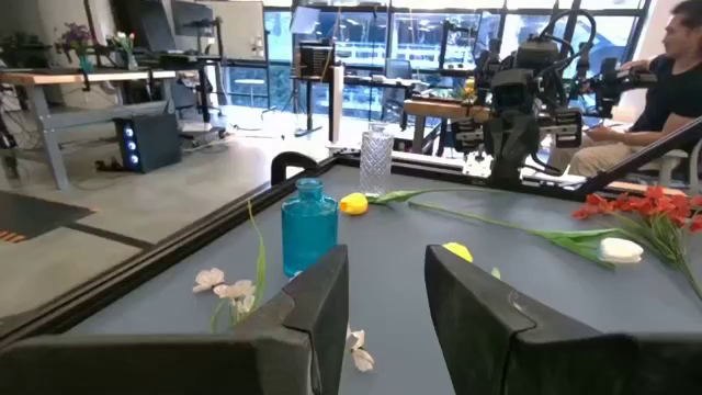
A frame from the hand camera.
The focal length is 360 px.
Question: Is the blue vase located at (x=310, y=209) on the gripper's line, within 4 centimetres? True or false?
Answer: false

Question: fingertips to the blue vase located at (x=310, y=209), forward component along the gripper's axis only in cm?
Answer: 24.6 centimetres

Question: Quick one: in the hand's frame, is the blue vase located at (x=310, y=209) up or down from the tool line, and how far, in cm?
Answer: down 7.8 centimetres

